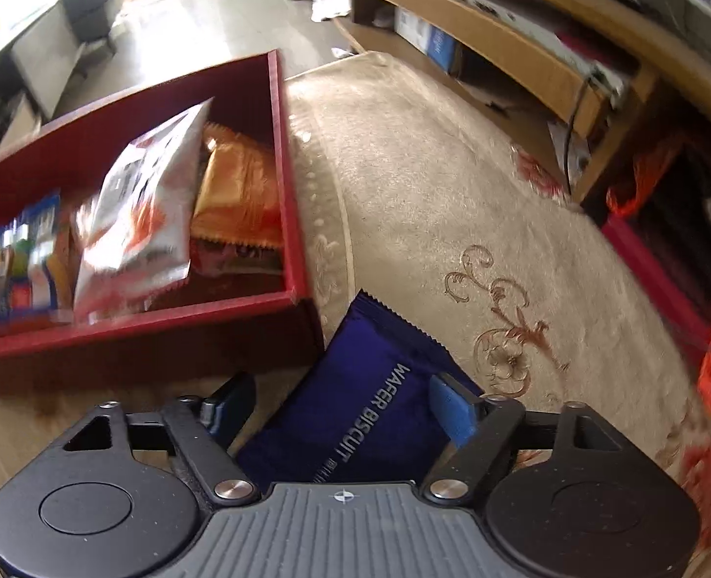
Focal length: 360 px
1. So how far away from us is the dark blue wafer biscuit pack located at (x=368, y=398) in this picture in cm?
Roughly 14.5 centimetres from the viewpoint.
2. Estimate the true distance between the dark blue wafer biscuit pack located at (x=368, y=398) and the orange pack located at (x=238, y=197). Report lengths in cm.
Close to 10.8 centimetres.
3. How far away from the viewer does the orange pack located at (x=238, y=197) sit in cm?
Roughly 16.2 centimetres from the viewpoint.
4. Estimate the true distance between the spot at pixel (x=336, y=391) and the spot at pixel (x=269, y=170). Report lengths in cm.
Best guess: 11.6 centimetres.
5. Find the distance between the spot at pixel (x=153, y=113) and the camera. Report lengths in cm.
The camera is 19.9 centimetres from the spot at pixel (x=153, y=113).
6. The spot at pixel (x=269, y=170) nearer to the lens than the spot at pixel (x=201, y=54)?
yep
